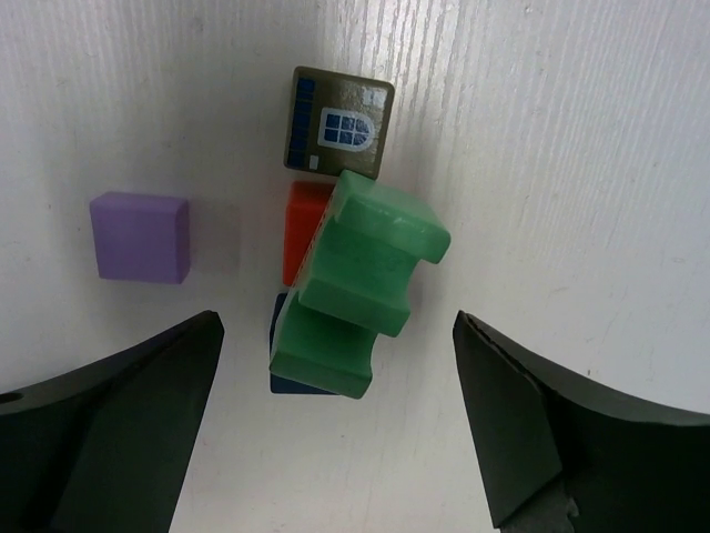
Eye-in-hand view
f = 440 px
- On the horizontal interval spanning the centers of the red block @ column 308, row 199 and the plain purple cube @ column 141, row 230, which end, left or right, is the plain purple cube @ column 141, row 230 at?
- left
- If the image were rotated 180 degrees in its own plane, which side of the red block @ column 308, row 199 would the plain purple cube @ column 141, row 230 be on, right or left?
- right
